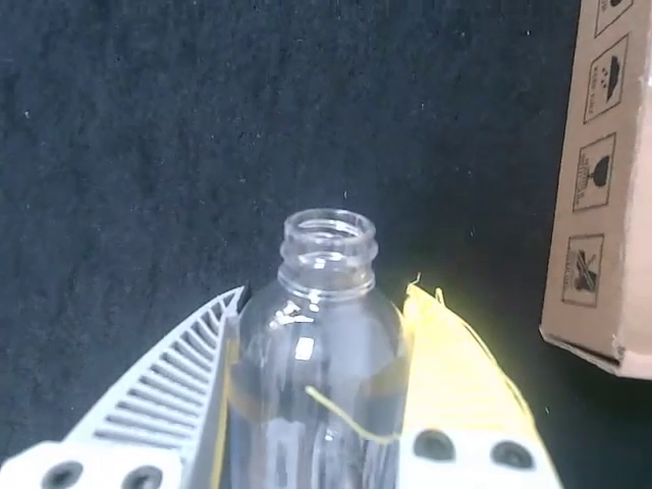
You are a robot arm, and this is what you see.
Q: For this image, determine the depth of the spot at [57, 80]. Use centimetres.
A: Roughly 19.8 centimetres
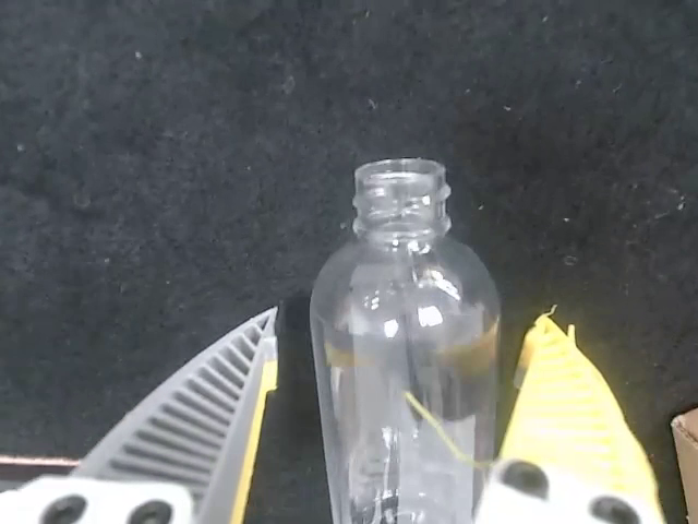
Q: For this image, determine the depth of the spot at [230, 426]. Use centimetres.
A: Roughly 9.2 centimetres
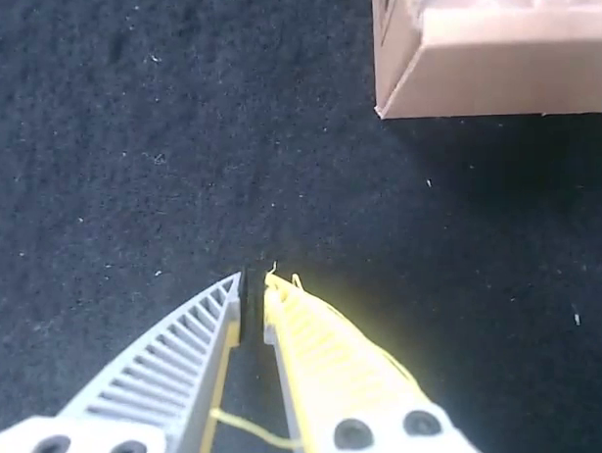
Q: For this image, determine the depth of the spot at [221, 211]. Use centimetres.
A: Roughly 14.0 centimetres
